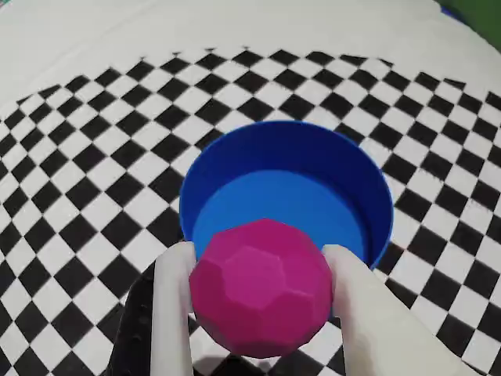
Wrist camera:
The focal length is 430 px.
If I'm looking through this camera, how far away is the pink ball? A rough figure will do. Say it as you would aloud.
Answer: Ten centimetres.
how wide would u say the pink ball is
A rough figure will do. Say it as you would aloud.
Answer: Four centimetres.
